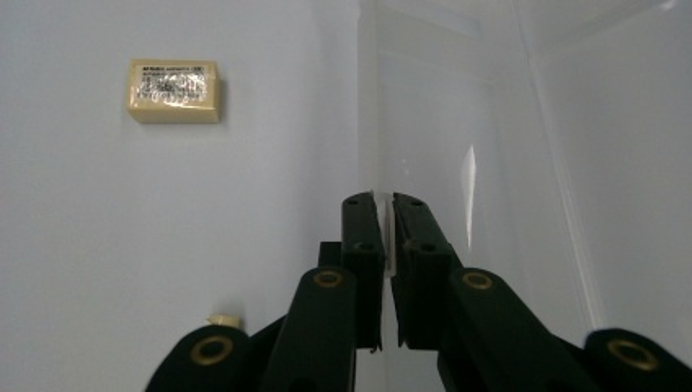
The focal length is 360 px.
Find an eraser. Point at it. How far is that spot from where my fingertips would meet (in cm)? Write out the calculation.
Where the fingertips would meet: at (373, 216), depth ≈ 11.2 cm
Eraser: at (175, 90), depth ≈ 13.8 cm
Ahead = object depth - fingertip depth = 13.8 - 11.2 = 2.6 cm
Right of the fingertips ≈ -7.5 cm
Down from the fingertips ≈ -4.8 cm
Distance = √(ahead² + right² + down²) = √(2.6² + (-7.5)² + (-4.8)²) = 9.3 cm
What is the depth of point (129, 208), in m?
0.135
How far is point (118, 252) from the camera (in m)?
0.130
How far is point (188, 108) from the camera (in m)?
0.138
